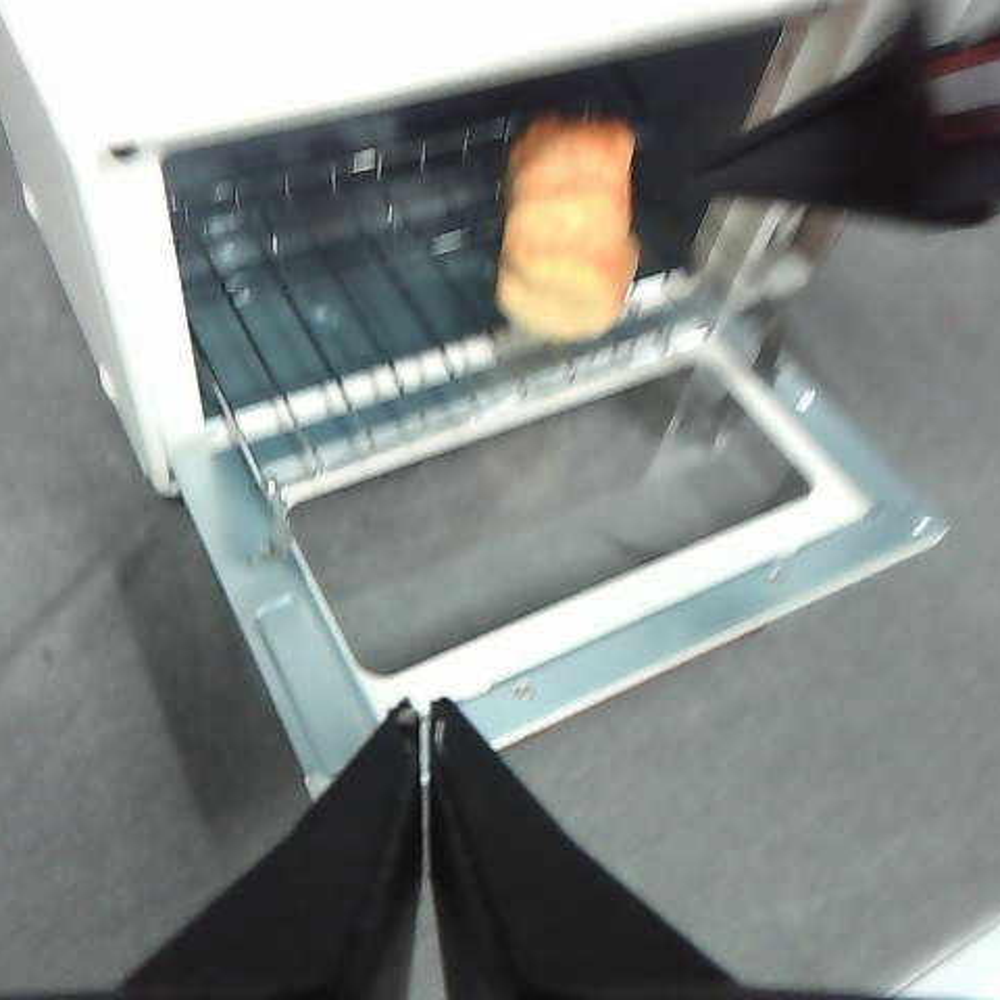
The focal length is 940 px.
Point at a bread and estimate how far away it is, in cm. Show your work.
Position in the image: (571, 228)
Edges: (560, 340), (583, 118)
Span in pixels = sqrt((583 - 560)^2 + (340 - 118)^2) = 223 px
Real span ≈ 9.0 cm
Distance from the camera = focal length * real span / span in pixels = 940 * 9.0 / 223 = 37.9 cm
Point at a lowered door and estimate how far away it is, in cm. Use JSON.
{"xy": [578, 657], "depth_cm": 35.8}
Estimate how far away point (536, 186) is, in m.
0.38
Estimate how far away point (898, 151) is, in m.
0.28
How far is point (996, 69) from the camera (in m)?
0.26
